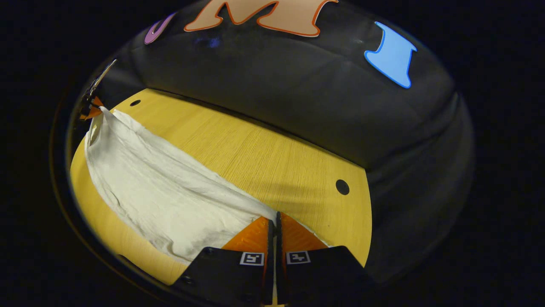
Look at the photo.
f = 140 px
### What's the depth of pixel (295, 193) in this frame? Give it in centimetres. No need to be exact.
29 centimetres

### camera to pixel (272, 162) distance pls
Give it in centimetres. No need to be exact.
33 centimetres

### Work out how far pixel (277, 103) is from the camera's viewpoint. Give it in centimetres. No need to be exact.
29 centimetres

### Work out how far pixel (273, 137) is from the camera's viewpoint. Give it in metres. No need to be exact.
0.39 metres

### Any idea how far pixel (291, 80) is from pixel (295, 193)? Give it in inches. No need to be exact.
11 inches

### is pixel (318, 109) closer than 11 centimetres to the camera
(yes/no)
no

